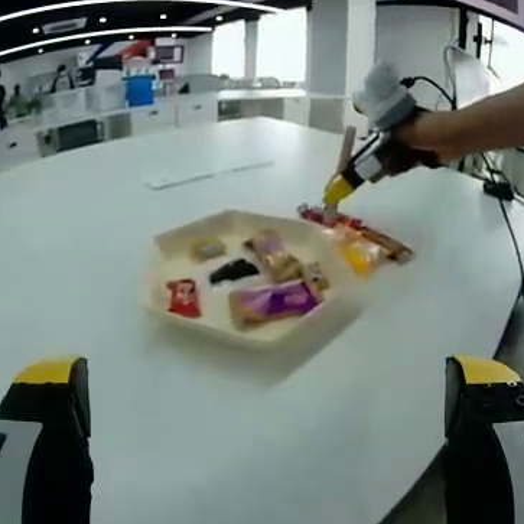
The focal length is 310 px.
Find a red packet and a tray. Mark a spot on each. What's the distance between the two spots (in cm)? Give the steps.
Red packet: pixel (184, 290), depth: about 28.3 cm
Tray: pixel (171, 263), depth: about 33.5 cm
Difference in the image plane: about 3.5 cm
Depth difference = 33.5 - 28.3 = 5.2 cm
Total distance = sqrt(difference in the image plane^2 + depth difference^2) = sqrt(3.5^2 + 5.2^2) = 6.3 cm
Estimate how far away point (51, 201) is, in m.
0.515
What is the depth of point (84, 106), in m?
1.919
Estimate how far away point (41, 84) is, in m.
4.710
